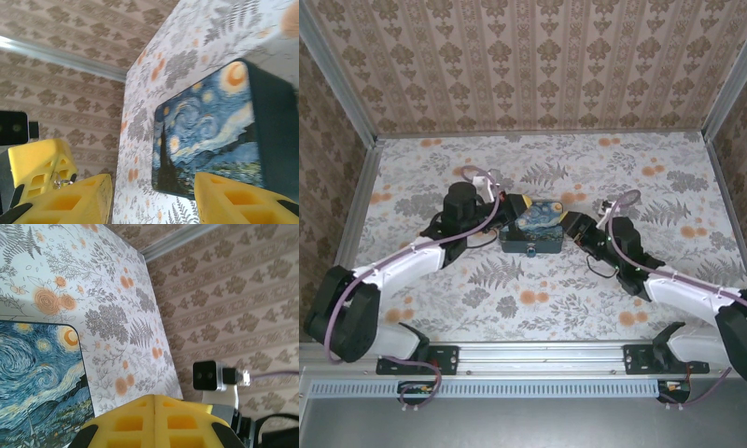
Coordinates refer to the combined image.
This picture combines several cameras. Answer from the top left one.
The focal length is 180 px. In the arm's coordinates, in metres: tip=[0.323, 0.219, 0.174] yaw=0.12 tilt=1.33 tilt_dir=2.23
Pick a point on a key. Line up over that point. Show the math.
Key: at (61, 180)
Going straight down, the gripper lands at: (276, 190)
Error right in the image ≈ -0.096 m
Error up in the image ≈ 0.015 m
Image right, in the arm's axes = (cos(yaw), sin(yaw)) = (cos(0.12), sin(0.12)) = (0.993, 0.120)
Image up, in the arm's axes = (-sin(yaw), cos(yaw)) = (-0.120, 0.993)
Move = error right × image right + error up × image up = -0.096 × (0.993, 0.120) + 0.015 × (-0.120, 0.993) = (-0.097, 0.003) m
New position = tip + move = (0.323, 0.219) + (-0.097, 0.003) = (0.226, 0.222) m
Distance to move = √((-0.097)² + 0.003²) = 0.097 m
Lined up before moving (within 0.02 m)? 0.097 ≥ 0.02, so no
